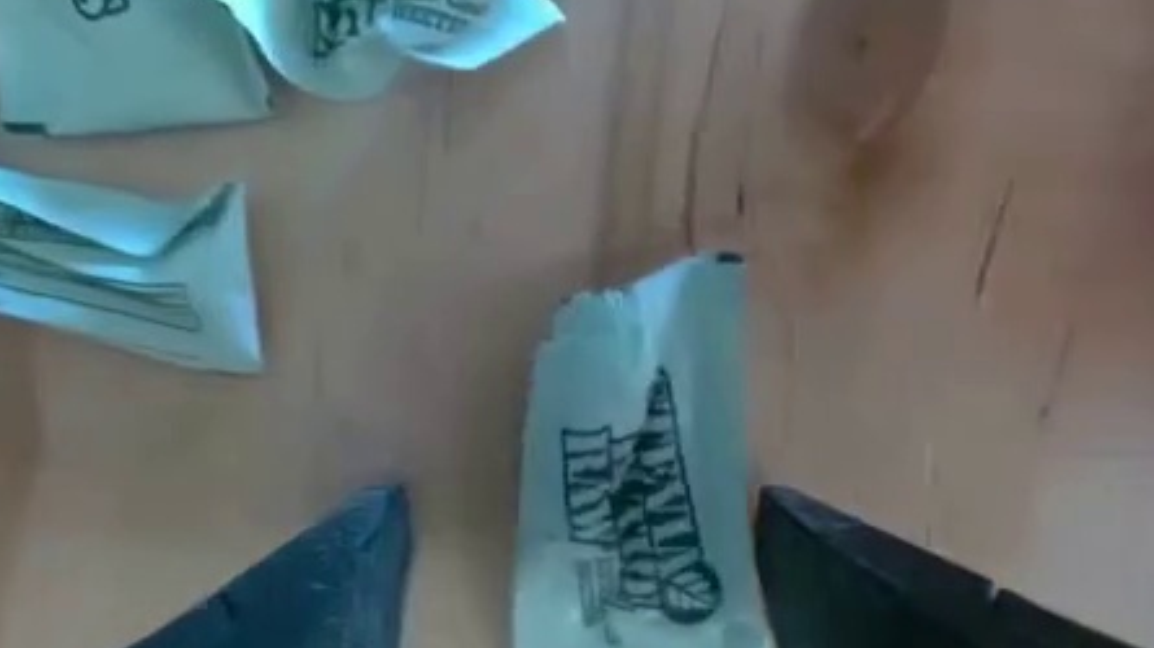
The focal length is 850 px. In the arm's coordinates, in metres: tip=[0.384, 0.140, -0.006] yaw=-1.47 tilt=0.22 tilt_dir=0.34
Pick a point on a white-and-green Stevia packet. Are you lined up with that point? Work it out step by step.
White-and-green Stevia packet: at (639, 594)
Spot straight below the gripper: (589, 516)
Error right in the image ≈ 0.007 m
Error up in the image ≈ -0.010 m
Image right, in the arm's axes = (cos(yaw), sin(yaw)) = (cos(-1.47), sin(-1.47)) = (0.101, -0.995)
Image up, in the arm's axes = (-sin(yaw), cos(yaw)) = (0.995, 0.101)
Move = error right · image right + error up · image up = 0.007 · (0.101, -0.995) + (-0.010) · (0.995, 0.101) = (-0.009, -0.008) m
New position = tip + move = (0.384, 0.140) + (-0.009, -0.008) = (0.375, 0.132) m
Length of the move = √((-0.009)² + (-0.008)²) = 0.012 m
Lined up (within 0.02 m)? 0.012 < 0.02, so yes
